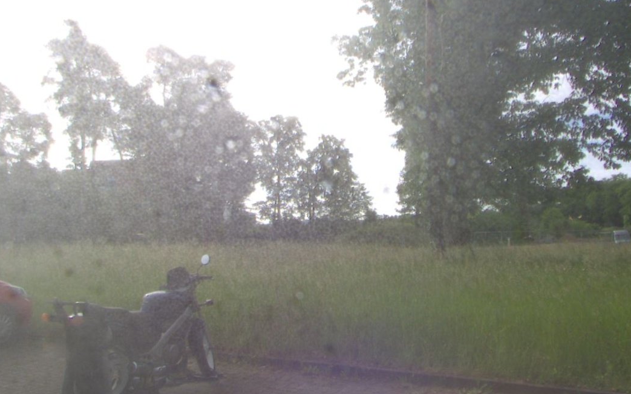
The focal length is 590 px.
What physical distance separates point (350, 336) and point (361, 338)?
0.15 m

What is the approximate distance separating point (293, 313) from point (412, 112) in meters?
21.8

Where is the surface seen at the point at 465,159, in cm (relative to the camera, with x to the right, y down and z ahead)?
(521, -124, 2129)

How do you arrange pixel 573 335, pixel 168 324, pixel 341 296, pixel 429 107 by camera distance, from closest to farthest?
pixel 168 324 → pixel 573 335 → pixel 341 296 → pixel 429 107

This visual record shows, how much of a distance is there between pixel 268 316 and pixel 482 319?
2655 mm

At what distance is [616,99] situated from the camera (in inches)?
1022

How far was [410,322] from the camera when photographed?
6797mm

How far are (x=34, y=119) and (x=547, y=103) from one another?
2592 inches

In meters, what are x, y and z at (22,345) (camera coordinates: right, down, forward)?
(-4.24, 2.06, 8.23)

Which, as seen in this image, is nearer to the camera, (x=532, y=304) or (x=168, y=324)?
(x=168, y=324)

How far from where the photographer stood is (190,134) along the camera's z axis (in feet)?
204

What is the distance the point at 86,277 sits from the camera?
9.78 m

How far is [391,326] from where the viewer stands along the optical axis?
7019 mm

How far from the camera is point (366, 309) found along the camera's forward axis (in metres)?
7.28

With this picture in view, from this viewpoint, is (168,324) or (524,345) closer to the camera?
(168,324)

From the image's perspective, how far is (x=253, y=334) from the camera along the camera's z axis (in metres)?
7.45

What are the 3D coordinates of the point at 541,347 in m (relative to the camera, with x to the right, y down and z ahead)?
(2.29, 1.48, 6.13)

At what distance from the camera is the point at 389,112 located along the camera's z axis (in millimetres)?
29054

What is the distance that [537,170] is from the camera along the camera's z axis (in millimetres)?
24835

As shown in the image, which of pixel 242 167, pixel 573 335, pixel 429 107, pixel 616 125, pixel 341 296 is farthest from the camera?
pixel 242 167

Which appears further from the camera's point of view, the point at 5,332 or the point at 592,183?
the point at 592,183

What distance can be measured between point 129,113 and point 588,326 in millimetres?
55911

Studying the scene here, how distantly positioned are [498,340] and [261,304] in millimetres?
2977
